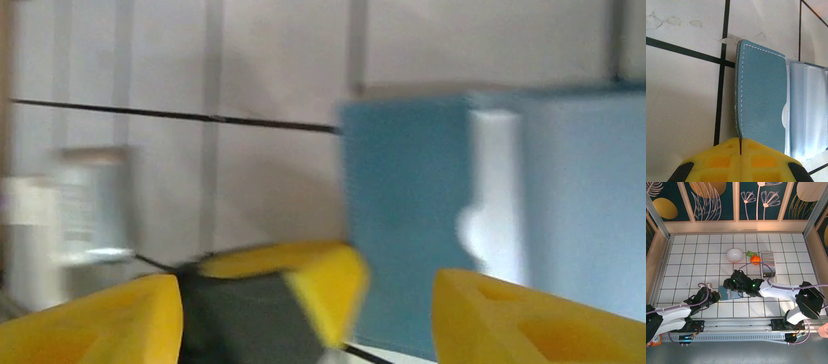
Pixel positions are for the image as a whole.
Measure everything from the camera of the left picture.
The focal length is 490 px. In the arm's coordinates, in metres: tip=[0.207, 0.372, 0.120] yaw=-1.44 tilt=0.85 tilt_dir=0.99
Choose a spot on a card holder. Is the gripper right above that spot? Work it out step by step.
Card holder: pixel (417, 213)
Spot straight below the gripper: (505, 219)
Gap right in the picture ≈ -0.033 m
Gap up in the picture ≈ 0.000 m
Picture right, in the arm's axes = (cos(yaw), sin(yaw)) = (cos(-1.44), sin(-1.44)) = (0.130, -0.991)
Picture up, in the arm's axes = (-sin(yaw), cos(yaw)) = (0.991, 0.130)
Move = gap right × picture right + gap up × picture up = -0.033 × (0.130, -0.991) + 0.000 × (0.991, 0.130) = (-0.004, 0.033) m
Target = tip + move = (0.207, 0.372) + (-0.004, 0.033) = (0.203, 0.405) m
Distance to move = √((-0.004)² + 0.033²) = 0.033 m
Lined up (within 0.02 m)? 0.033 ≥ 0.02, so no
